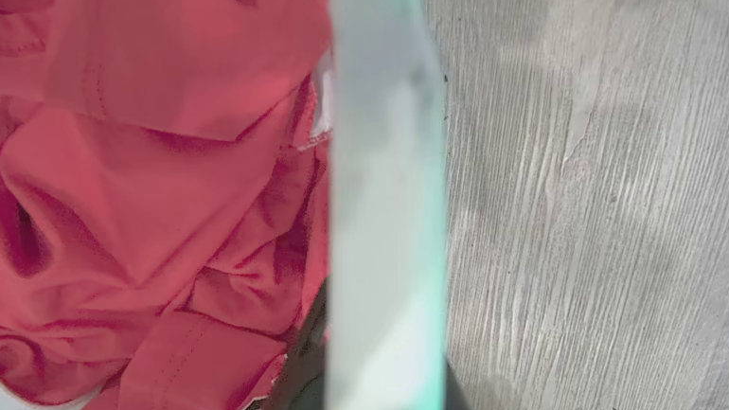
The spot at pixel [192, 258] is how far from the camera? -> approximately 167 millimetres
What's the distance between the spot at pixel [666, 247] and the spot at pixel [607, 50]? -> approximately 145 millimetres
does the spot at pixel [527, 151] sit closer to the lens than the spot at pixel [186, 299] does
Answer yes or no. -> no
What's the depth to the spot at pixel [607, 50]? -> approximately 306 millimetres
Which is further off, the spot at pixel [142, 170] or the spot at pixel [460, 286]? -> the spot at pixel [460, 286]
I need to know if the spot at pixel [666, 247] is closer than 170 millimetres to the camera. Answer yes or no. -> no
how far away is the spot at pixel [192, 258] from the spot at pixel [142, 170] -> approximately 40 millimetres
